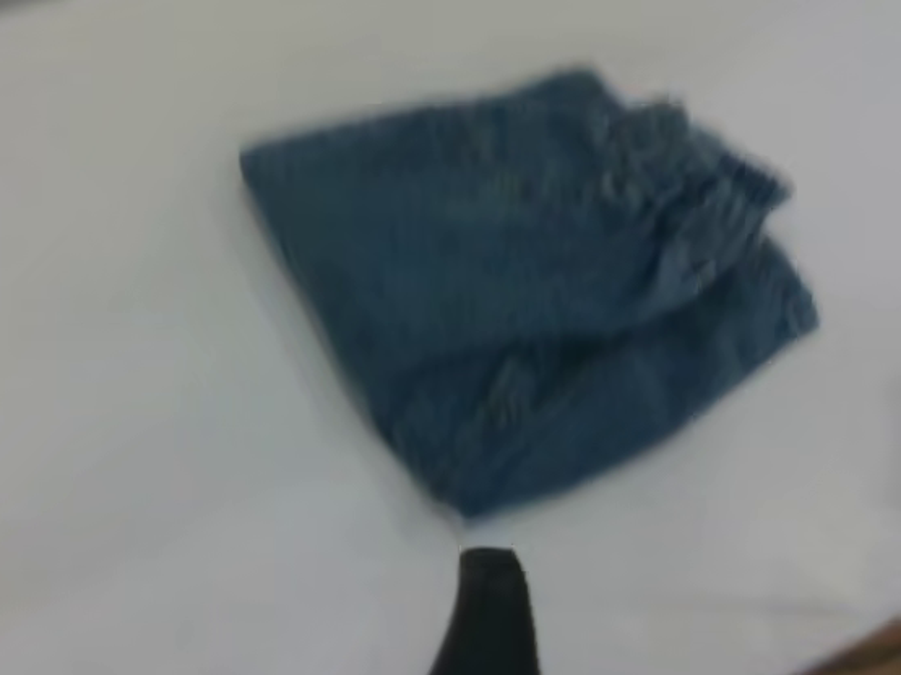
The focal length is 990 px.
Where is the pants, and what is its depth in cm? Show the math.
Position in the image: (513, 276)
Opposite edges: (336, 355), (738, 154)
Apparent size = √((738 − 336)² + (355 − 154)²) = 449 px
Actual size ≈ 24.6 cm
Depth = focal length × actual size / apparent size = 990 × 24.6 / 449 = 54.2 cm
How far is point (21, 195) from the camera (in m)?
0.57
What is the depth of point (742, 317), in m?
0.56
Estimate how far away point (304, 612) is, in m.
0.48
